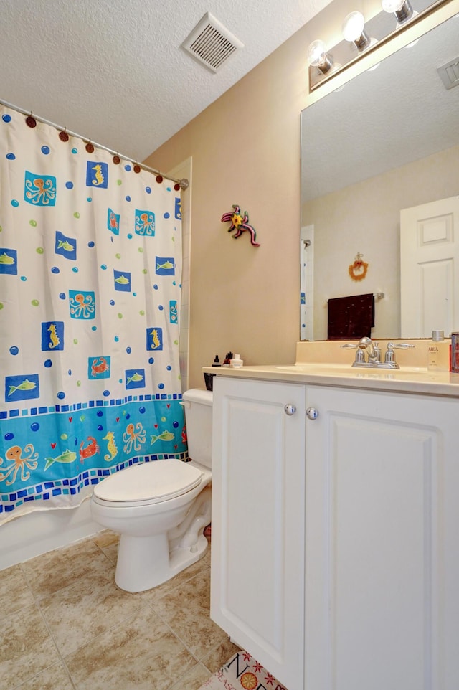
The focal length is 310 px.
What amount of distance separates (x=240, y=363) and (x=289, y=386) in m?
0.64

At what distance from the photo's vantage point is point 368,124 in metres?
1.17

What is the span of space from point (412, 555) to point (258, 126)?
70.1 inches

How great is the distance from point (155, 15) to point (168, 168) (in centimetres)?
84

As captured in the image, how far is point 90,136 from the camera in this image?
2064mm

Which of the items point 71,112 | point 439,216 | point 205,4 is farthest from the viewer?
point 71,112

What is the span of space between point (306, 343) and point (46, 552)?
5.12 ft

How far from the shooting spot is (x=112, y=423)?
1.60 metres

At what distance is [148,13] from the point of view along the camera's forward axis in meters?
1.29

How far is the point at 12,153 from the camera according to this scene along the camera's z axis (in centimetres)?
136

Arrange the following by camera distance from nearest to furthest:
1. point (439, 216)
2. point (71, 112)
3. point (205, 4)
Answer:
1. point (439, 216)
2. point (205, 4)
3. point (71, 112)

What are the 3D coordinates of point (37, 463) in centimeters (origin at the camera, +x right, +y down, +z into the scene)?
(-86, 53, 138)

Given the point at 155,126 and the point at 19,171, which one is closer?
the point at 19,171

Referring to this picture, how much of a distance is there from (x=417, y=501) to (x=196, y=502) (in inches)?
46.3

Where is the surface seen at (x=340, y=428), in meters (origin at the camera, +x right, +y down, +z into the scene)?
(0.24, 0.18, 0.65)

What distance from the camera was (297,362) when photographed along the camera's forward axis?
4.36 feet

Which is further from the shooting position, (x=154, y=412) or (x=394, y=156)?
(x=154, y=412)

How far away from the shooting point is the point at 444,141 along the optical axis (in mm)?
993

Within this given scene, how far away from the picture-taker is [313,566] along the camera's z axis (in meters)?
0.69

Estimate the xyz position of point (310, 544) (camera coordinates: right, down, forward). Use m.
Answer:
(0.18, 0.45, 0.69)

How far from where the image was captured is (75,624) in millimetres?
1065

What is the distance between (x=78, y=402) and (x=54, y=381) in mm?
150

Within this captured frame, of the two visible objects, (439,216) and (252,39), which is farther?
(252,39)
